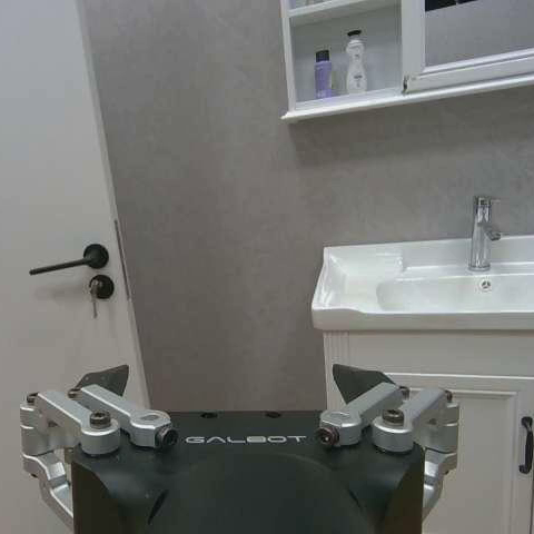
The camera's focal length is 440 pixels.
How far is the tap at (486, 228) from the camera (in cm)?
113.9
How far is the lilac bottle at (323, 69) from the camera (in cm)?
111.4
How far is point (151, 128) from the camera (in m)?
1.362
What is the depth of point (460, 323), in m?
0.793
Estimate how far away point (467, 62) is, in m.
0.985
